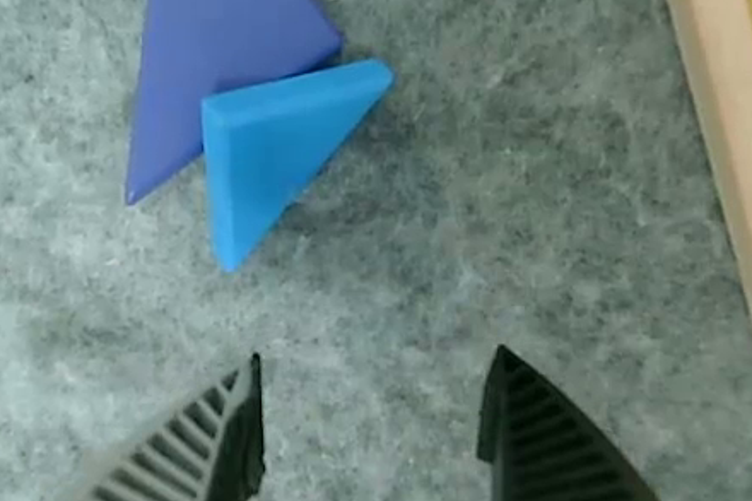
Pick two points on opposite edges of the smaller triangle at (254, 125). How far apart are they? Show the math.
Physical size: about 2.3 cm
Endpoints: (217, 94), (314, 175)
Size in the image = sqrt((314 - 217)^2 + (175 - 94)^2) = 126 px
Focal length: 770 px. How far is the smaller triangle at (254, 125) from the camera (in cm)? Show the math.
Distance from the camera = focal length * physical size / size in the image = 770 * 2.3 / 126 = 14.1 cm
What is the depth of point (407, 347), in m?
0.16
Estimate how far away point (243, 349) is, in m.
0.16
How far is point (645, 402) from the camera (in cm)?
15.8
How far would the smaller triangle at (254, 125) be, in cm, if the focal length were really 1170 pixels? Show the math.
Distance from the camera = focal length * physical size / size in the image = 1170 * 2.3 / 126 = 21.4 cm
